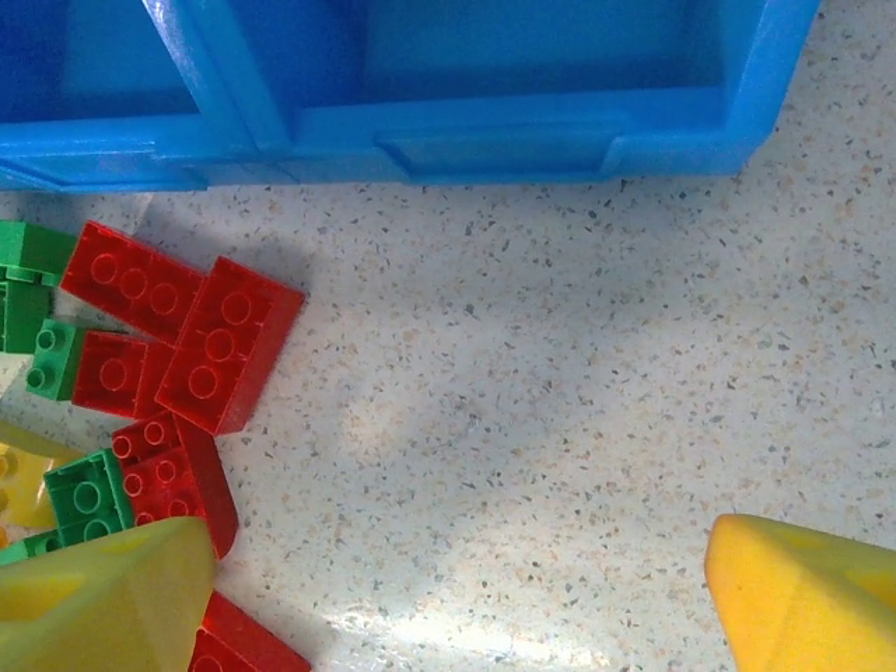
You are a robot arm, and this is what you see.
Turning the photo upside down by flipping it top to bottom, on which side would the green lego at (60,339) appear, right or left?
left
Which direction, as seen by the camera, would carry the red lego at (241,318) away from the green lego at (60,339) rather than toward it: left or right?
right
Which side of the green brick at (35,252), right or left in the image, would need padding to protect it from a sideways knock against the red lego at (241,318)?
right
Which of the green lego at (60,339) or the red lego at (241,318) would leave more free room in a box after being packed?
the green lego
